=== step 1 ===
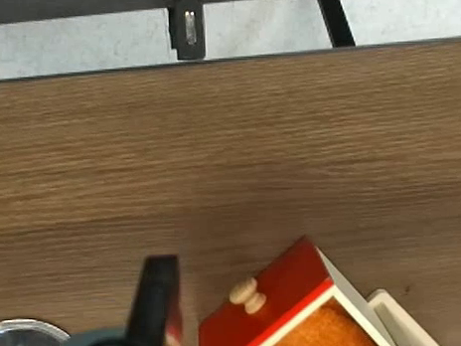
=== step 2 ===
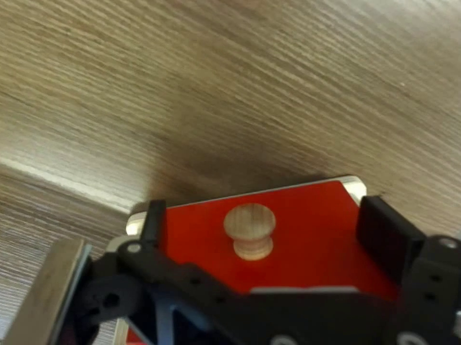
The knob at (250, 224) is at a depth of 16.9 centimetres.
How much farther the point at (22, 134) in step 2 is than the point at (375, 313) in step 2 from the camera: 10.4 centimetres.
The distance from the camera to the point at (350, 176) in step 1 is 55.0 centimetres.
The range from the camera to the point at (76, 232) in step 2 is 22.8 centimetres.
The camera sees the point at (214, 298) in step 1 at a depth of 56.9 centimetres.
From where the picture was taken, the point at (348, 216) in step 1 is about 55.8 centimetres away.
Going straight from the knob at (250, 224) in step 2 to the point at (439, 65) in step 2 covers 12.9 centimetres.
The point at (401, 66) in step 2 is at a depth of 18.9 centimetres.
